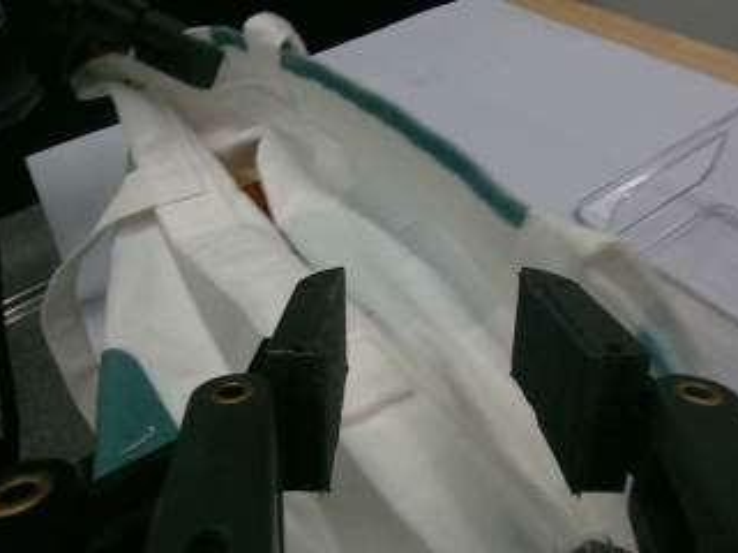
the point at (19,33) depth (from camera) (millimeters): 241
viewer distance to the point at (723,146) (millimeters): 339
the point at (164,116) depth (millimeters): 276
